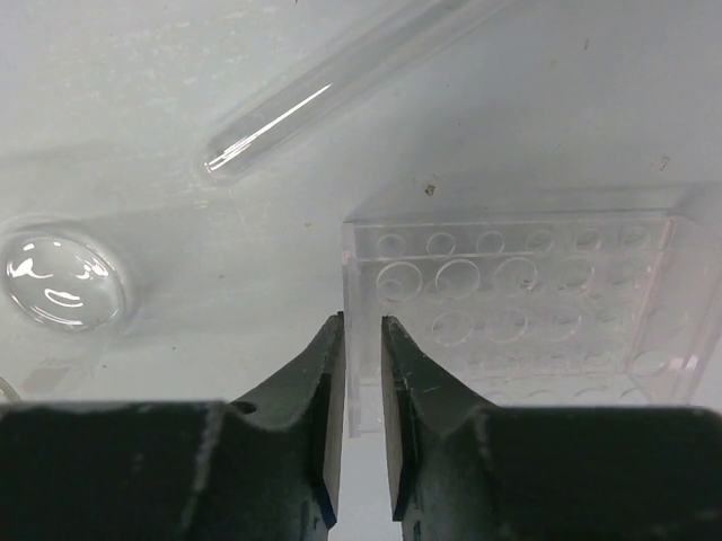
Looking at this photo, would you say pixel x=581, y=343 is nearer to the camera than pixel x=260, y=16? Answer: no
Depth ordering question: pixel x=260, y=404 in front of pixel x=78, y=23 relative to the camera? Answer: yes
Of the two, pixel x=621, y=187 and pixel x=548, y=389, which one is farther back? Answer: I think pixel x=548, y=389.
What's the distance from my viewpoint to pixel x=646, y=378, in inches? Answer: Looks like 8.2 inches.
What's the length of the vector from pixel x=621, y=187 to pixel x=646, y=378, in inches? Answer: The distance is about 4.0 inches.
